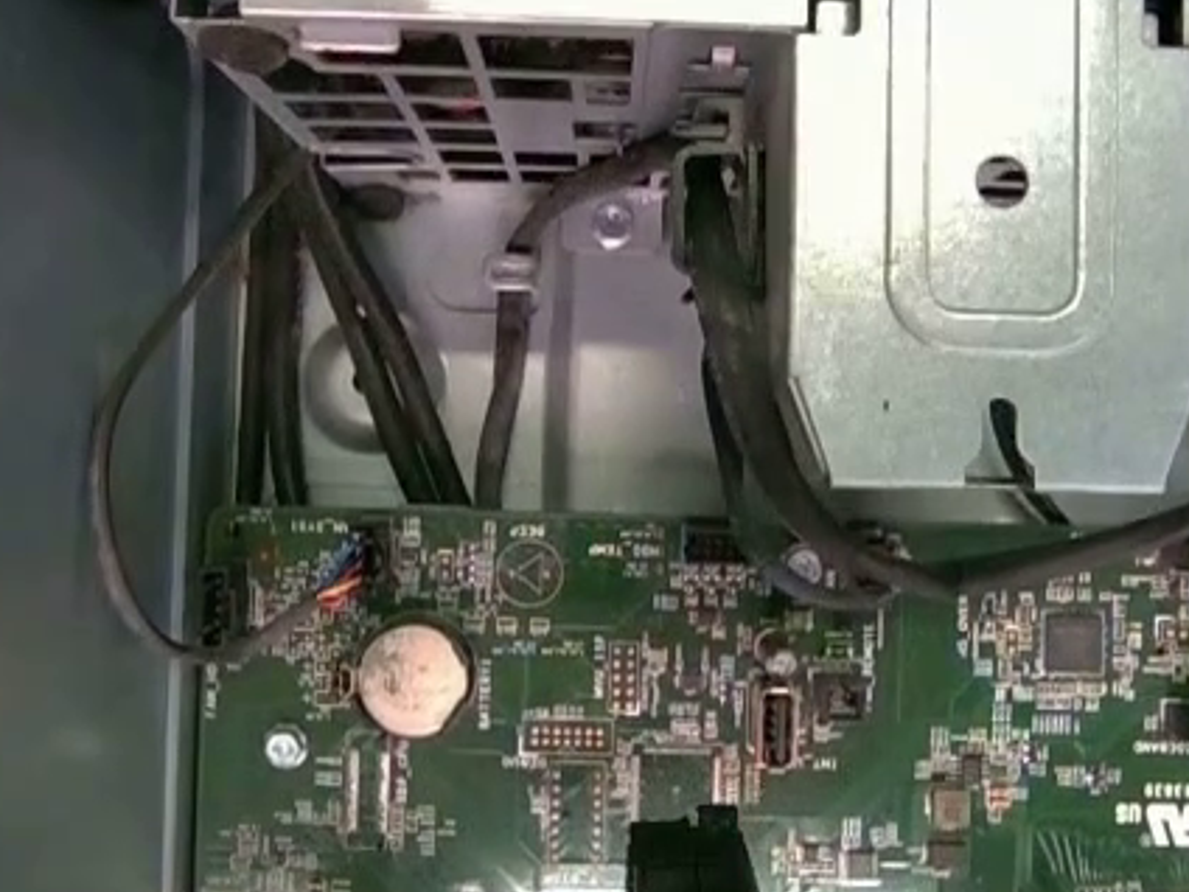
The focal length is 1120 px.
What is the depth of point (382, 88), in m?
0.158
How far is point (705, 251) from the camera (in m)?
0.143
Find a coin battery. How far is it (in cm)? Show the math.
Position in the image: (410, 680)
Endpoints: (376, 725), (445, 633)
Size in pixels = sqrt((445 - 376)**2 + (725 - 633)**2) = 115 px
True size ~ 2.1 cm
Distance from the camera = focal length * true size / size in pixels = 1120 * 2.1 / 115 = 20.5 cm
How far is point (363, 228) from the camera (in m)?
0.226
